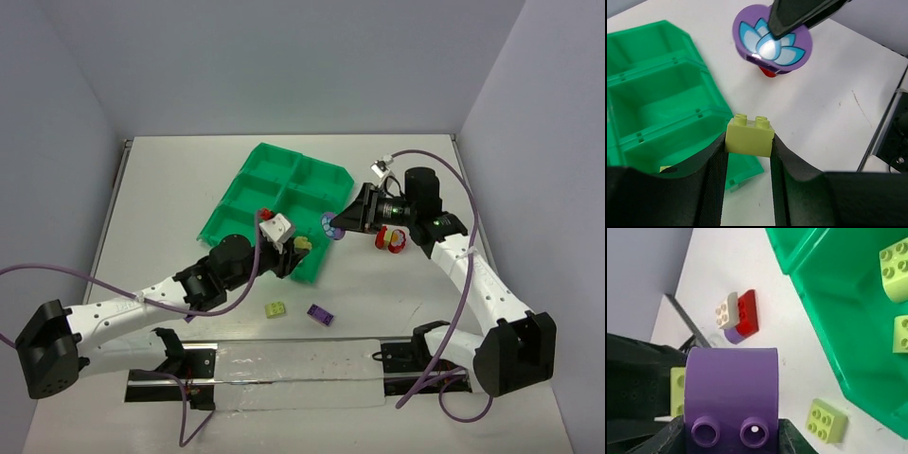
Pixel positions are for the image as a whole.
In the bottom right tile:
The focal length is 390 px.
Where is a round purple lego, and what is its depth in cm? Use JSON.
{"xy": [731, 432], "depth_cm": 13.3}
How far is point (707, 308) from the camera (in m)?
0.688
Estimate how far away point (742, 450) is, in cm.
13.4
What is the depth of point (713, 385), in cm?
13.4
